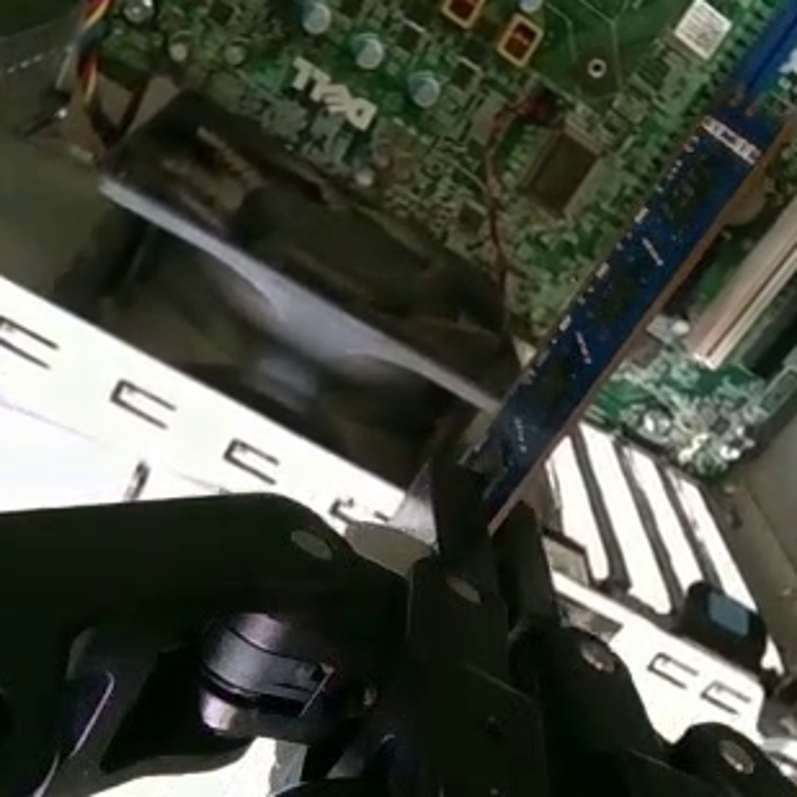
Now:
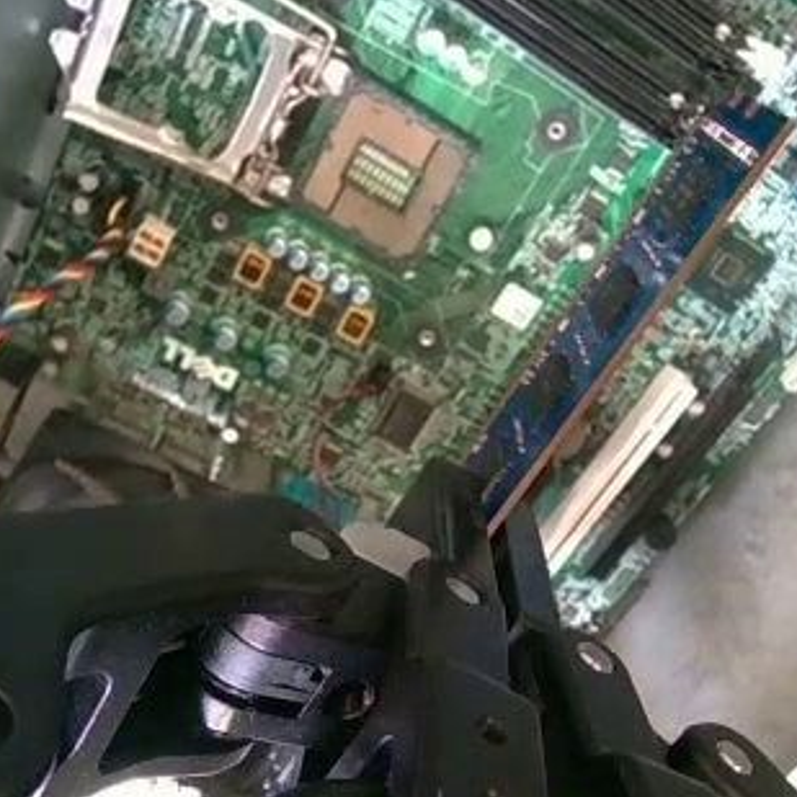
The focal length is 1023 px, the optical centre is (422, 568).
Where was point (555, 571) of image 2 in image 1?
[712, 371]
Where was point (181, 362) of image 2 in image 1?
[312, 91]
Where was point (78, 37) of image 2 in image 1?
out of view
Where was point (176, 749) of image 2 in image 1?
on the gripper
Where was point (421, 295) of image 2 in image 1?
[596, 10]
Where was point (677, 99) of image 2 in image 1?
out of view
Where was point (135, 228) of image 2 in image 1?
out of view
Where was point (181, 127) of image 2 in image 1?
out of view
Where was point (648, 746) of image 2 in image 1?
on the gripper
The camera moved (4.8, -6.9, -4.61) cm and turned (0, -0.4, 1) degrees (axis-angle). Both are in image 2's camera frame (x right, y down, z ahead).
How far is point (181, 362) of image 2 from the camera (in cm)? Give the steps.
Match in image 1: (312, 91)
Lens distortion: small
Corrected for the turn = (312, 91) rotated by (0, 0.4, -1) degrees = (311, 93)
Parallax in y = 93 - 362 = -269 px
Pixels from centre = 93 - 568 = -475 px
Depth = (focal length · move down - pixels from centre · move ahead) / parallax = (1023 · (-6.9) - (-475) · (-4.61)) / (-269) = (-7058.7 - 2189.75) / (-269) = -9248.45 / (-269) = 34.4 cm
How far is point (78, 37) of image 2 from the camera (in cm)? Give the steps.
Match in image 1: out of view, so can't triangulate
Depth by eye ≈ 26.3 cm
